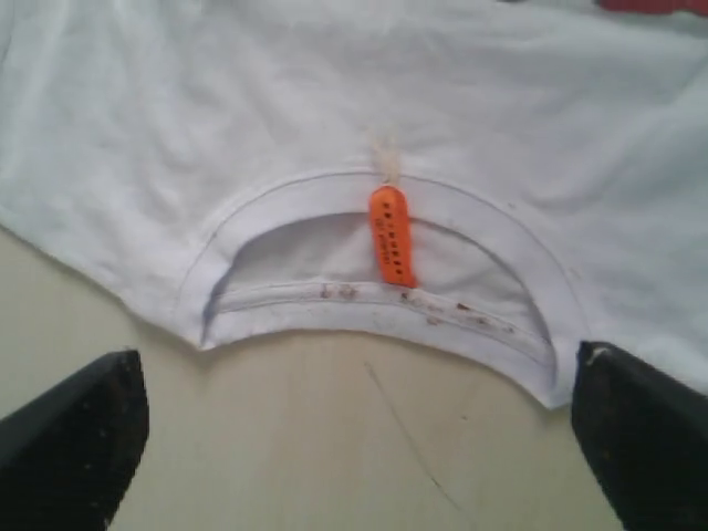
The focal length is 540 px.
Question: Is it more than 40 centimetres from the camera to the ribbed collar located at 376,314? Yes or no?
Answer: no

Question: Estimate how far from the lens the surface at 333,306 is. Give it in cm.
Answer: Roughly 26.9 centimetres from the viewpoint.

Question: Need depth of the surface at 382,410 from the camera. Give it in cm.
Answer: Depth: 27.7 centimetres.

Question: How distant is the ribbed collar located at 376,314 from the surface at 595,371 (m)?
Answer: That's roughly 0.161 metres.

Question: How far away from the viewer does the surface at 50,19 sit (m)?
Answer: I'd say 0.265 metres.

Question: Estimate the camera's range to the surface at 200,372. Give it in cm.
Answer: Around 29.0 centimetres.

